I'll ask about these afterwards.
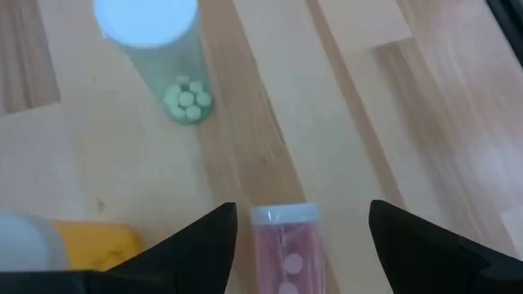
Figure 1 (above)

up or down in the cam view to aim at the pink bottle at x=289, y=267 down
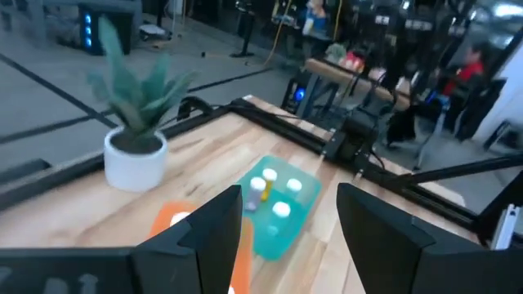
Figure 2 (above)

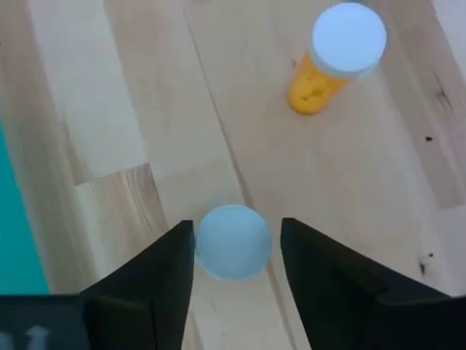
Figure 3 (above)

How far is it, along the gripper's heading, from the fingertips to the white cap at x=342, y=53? approx. 2.5 cm
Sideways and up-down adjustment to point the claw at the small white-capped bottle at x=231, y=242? 0.2 cm left, then 0.2 cm down
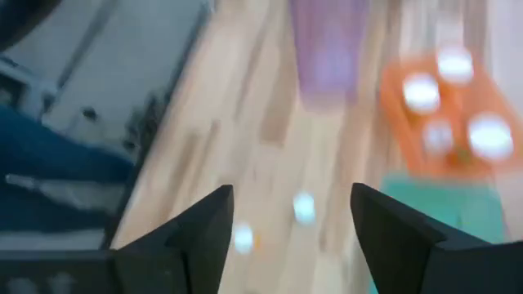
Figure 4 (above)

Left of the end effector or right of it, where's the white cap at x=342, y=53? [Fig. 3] right
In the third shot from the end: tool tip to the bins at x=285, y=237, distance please approx. 38.9 cm
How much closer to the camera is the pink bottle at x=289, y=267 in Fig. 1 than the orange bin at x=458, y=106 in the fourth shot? 28.7 cm
